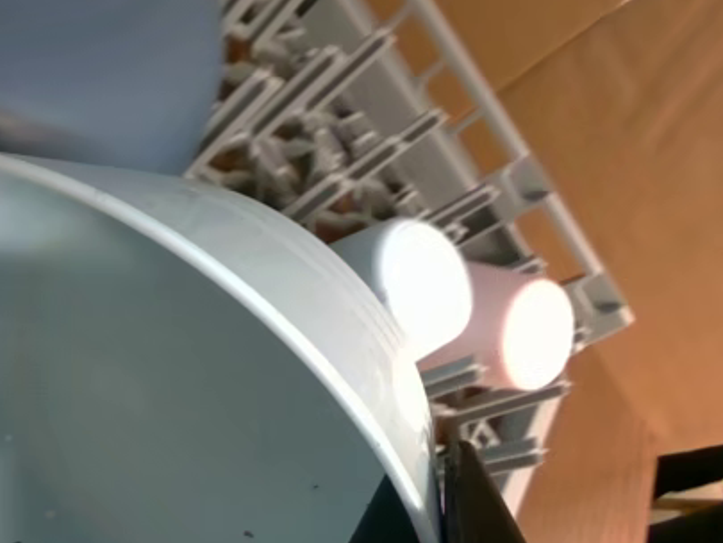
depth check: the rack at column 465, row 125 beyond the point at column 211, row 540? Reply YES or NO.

YES.

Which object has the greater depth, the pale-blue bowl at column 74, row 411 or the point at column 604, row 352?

point at column 604, row 352

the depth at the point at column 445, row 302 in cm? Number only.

24.6

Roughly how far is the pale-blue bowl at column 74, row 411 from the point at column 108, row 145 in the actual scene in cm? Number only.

8.5

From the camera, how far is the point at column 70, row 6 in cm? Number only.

18.2

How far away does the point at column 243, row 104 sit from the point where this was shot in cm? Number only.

26.7

